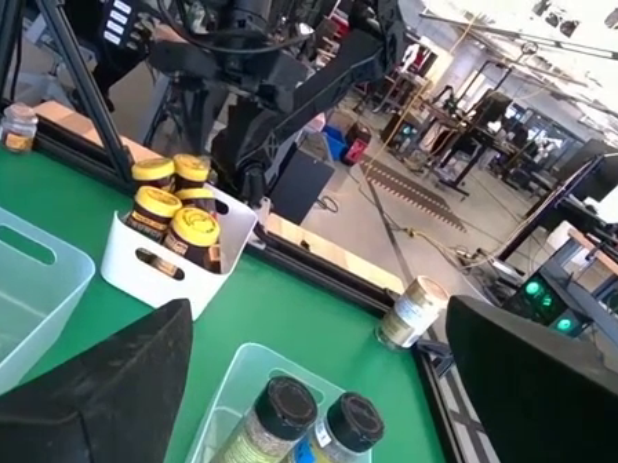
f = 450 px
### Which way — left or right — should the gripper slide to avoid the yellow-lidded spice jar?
right

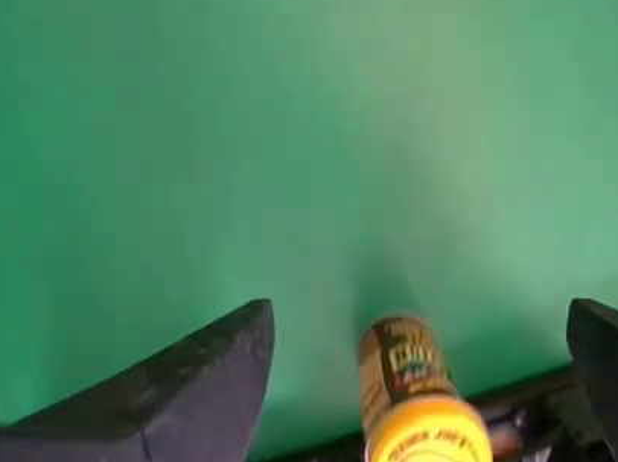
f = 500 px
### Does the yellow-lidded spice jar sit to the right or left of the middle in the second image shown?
right

